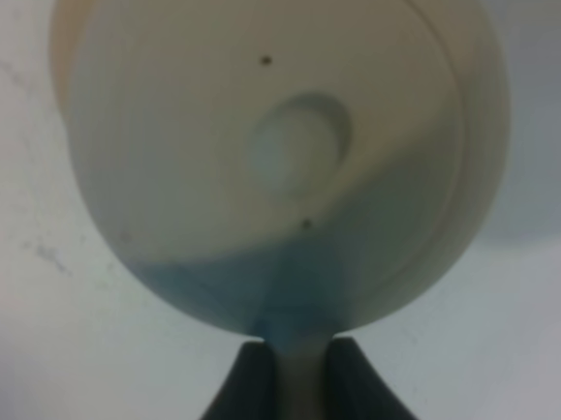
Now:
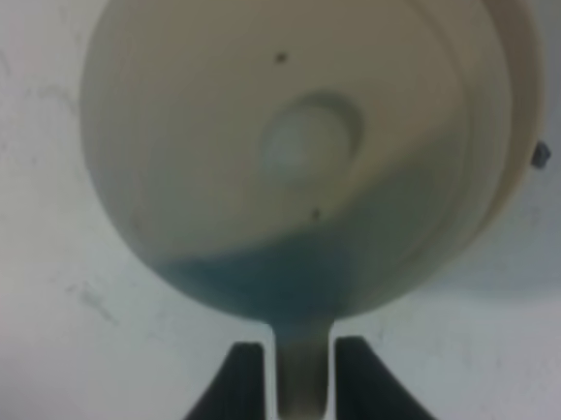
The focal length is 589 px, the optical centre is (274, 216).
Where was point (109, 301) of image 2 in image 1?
[63, 255]
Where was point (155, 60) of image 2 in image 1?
[81, 29]
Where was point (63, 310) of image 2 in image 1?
[23, 265]
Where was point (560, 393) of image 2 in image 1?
[474, 313]
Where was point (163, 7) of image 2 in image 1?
out of view
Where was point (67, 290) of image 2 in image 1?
[24, 247]
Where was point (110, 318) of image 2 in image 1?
[66, 271]
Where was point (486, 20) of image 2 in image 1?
out of view
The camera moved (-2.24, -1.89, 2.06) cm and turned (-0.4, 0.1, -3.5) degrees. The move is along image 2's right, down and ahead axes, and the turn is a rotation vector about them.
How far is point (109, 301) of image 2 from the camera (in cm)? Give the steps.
Match in image 1: (63, 255)
Lens distortion: small
With the camera's turn undone = (63, 255) rotated by (0.4, -0.1, 3.5) degrees = (60, 238)
Disparity in y = 238 - 301 = -63 px
Pixels from centre = 238 - 216 = 22 px
Depth = (focal length * move down - pixels from centre * move ahead) / disparity = (589 * (-1.89) - 22 * 2.06) / (-63) = (-1113.21 - 45.32) / (-63) = -1158.53 / (-63) = 18.4 cm
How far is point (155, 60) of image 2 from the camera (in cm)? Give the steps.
Match in image 1: (81, 29)
Lens distortion: small
With the camera's turn undone = (81, 29) rotated by (0.4, -0.1, 3.5) degrees = (91, 13)
Disparity in x = 91 - 155 = -64 px
Pixels from centre = 91 - 274 = -183 px
Depth = (focal length * move right - pixels from centre * move ahead) / disparity = (589 * (-2.24) - (-183) * 2.06) / (-64) = (-1319.36 - (-376.98)) / (-64) = -942.38 / (-64) = 14.7 cm
